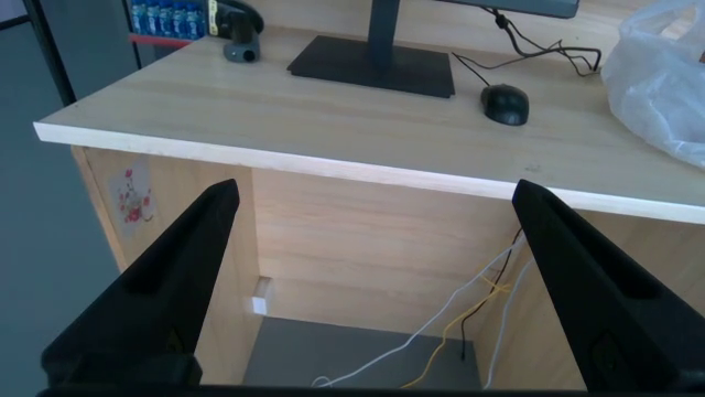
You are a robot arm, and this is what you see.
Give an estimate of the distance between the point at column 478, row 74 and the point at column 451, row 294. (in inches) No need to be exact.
roughly 28 in
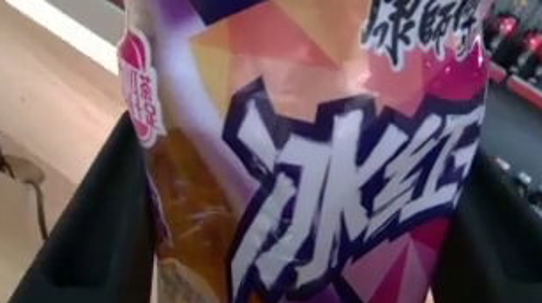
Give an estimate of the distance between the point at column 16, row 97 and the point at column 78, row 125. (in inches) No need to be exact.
roughly 3 in
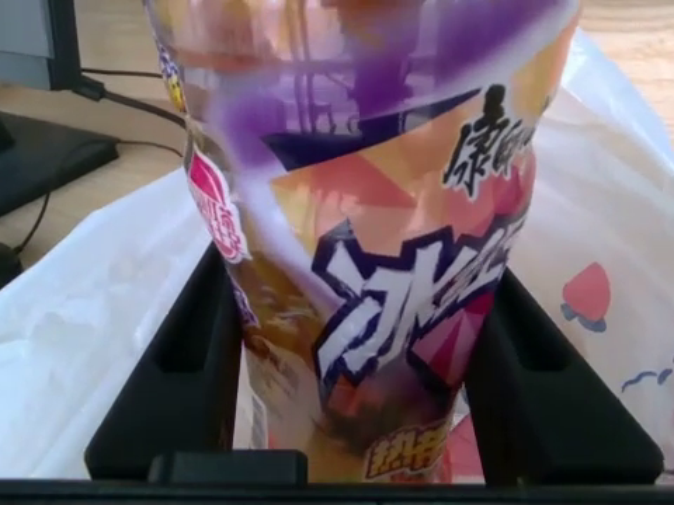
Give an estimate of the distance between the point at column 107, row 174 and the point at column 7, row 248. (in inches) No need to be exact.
roughly 4 in
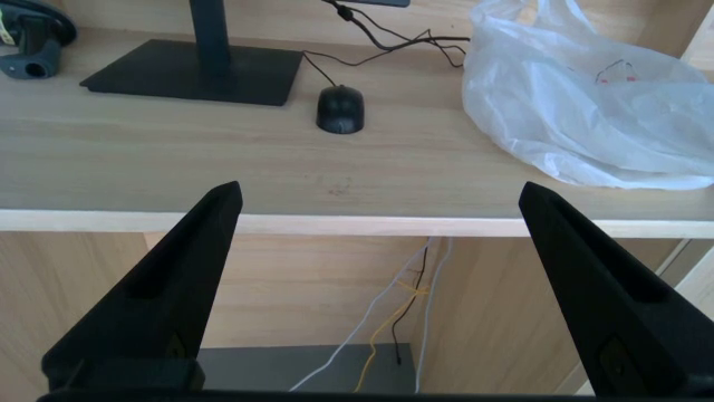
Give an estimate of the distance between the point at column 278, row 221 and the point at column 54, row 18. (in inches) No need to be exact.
roughly 19 in
